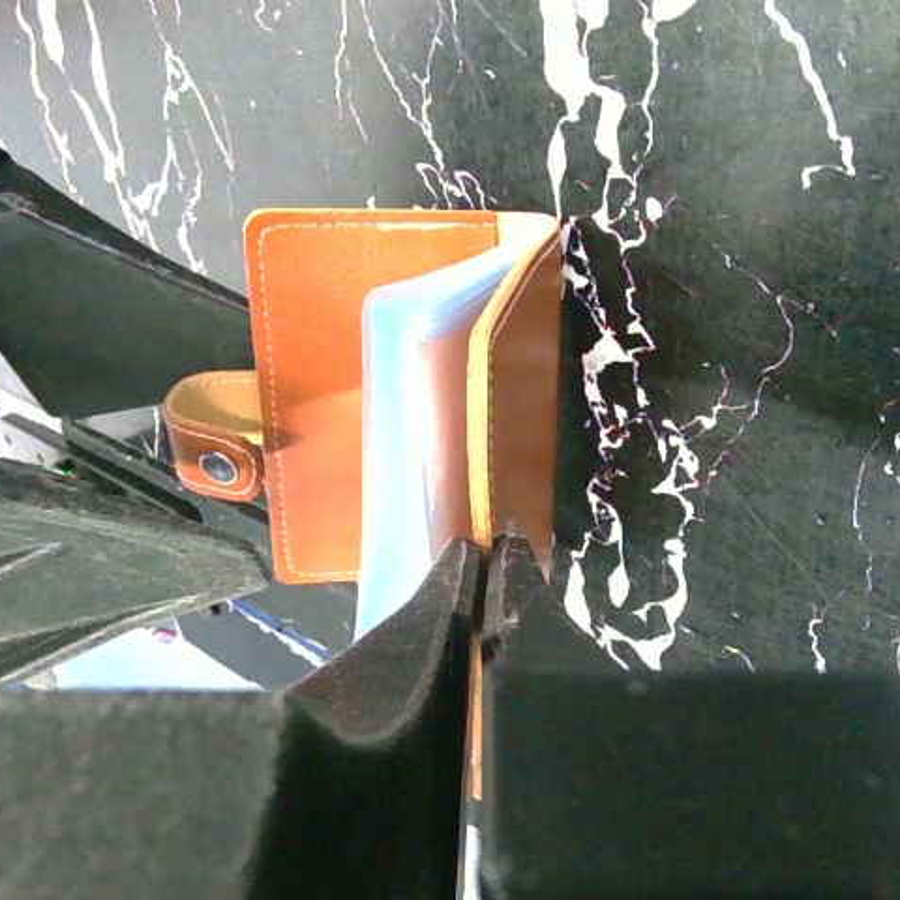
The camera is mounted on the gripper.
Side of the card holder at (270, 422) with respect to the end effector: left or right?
Left, no doubt.

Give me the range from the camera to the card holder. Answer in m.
Looks like 0.201 m.

